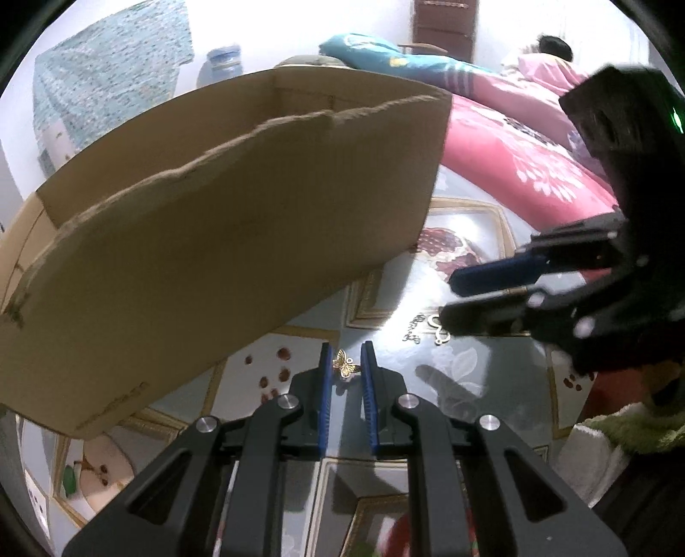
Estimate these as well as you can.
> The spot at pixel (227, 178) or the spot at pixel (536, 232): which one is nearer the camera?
spot at pixel (227, 178)
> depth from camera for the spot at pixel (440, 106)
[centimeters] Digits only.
9.7
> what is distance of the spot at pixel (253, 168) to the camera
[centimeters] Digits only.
7.0
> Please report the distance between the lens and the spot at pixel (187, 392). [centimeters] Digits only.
11.9
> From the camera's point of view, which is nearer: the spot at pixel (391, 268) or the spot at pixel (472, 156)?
spot at pixel (391, 268)
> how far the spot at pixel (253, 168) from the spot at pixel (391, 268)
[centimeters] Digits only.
11.6
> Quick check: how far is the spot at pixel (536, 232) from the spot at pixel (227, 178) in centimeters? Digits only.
25.2
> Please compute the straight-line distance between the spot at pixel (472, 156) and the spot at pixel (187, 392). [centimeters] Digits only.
32.7
